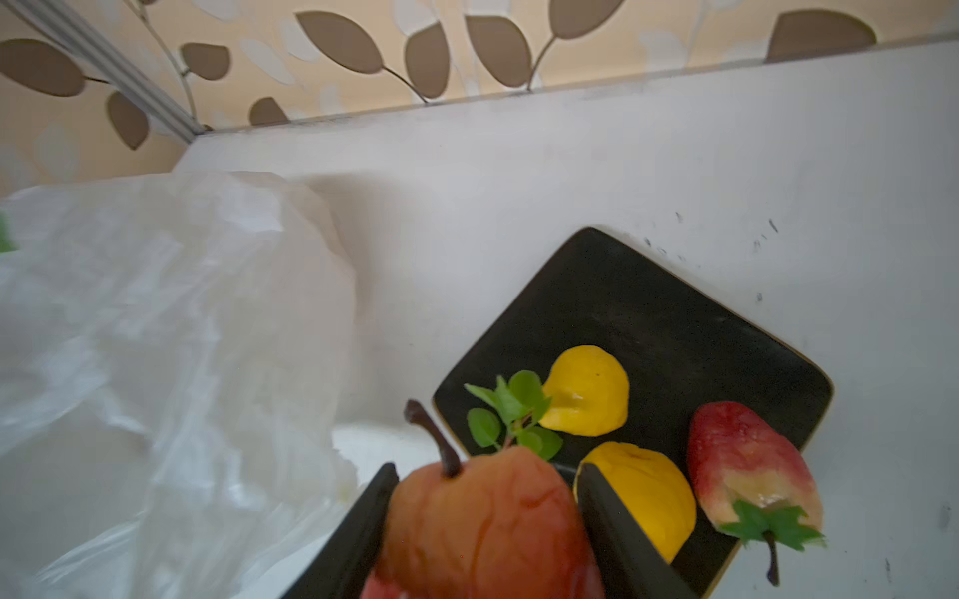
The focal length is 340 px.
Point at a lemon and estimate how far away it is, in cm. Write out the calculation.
Position in the image: (588, 391)
Edges: (543, 386), (629, 394)
Apparent size = √((629 - 543)² + (394 - 386)²) = 86 px
Actual size ≈ 5.3 cm
Distance from the camera = focal length × actual size / apparent size = 340 × 5.3 / 86 = 21.0 cm
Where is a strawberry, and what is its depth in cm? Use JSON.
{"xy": [752, 467], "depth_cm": 17.1}
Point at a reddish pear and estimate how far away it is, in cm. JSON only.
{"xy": [493, 518], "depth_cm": 6.8}
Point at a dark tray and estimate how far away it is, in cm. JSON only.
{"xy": [648, 311], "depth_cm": 26.4}
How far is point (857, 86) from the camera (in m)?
0.321
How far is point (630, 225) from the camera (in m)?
0.317
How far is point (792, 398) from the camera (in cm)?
21.3
